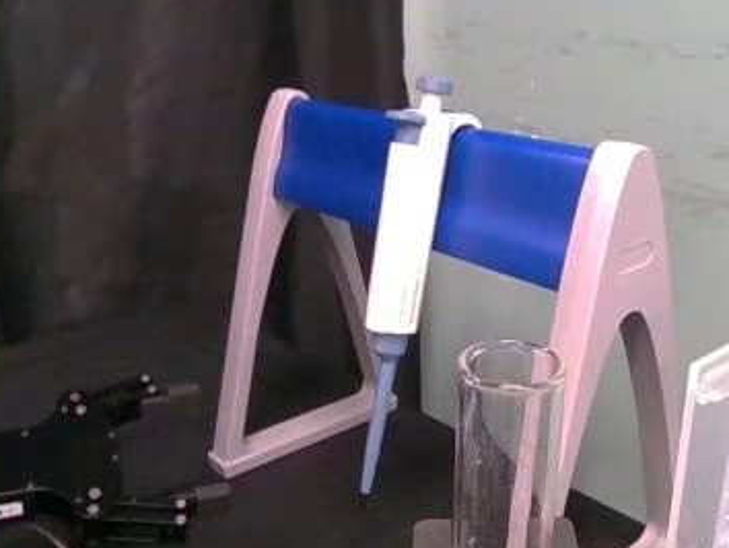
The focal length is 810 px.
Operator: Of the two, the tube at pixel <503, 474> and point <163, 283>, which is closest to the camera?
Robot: The tube at pixel <503, 474>
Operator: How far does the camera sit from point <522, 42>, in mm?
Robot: 872 mm
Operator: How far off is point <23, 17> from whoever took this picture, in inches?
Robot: 30.3 in
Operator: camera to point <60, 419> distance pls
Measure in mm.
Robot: 455 mm
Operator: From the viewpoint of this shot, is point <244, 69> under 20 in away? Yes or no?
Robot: No
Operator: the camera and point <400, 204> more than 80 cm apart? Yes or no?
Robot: No
